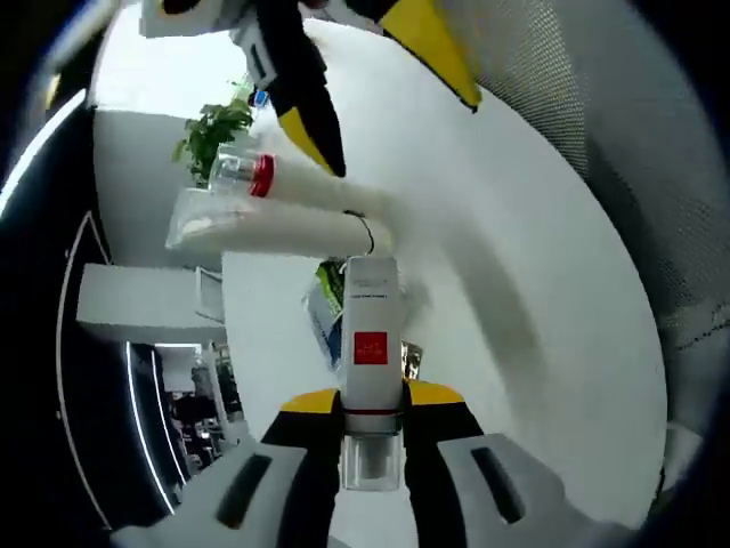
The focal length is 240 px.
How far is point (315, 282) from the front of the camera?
0.327 metres

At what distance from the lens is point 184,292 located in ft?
7.285

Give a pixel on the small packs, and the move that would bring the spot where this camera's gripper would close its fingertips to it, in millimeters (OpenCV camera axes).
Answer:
(325,301), offset (-55, -14, 181)

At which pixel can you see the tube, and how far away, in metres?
[285,223], 0.153 metres

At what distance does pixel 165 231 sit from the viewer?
227.0cm

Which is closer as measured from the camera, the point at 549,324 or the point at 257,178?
the point at 549,324

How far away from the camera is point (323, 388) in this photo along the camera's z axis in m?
0.312

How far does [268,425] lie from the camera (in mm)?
527

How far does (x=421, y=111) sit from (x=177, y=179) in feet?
9.538

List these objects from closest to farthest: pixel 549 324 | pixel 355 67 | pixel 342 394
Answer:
pixel 342 394, pixel 549 324, pixel 355 67

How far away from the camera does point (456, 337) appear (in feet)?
0.576

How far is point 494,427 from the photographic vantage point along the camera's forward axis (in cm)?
14.1

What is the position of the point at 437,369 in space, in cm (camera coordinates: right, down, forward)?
(5.6, 8.0, 18.6)

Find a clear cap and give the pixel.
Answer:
[372,466]

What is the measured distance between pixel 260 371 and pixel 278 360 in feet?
0.534

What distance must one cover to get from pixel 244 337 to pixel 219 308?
1.920 ft

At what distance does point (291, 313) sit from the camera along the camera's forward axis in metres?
0.388

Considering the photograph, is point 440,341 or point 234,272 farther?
point 234,272

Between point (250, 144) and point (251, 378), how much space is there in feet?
2.790

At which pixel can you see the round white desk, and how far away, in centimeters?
[548, 285], 12.7 centimeters

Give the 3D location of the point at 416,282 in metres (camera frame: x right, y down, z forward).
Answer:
(0.040, 0.008, 0.207)

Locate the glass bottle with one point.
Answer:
(242, 174)
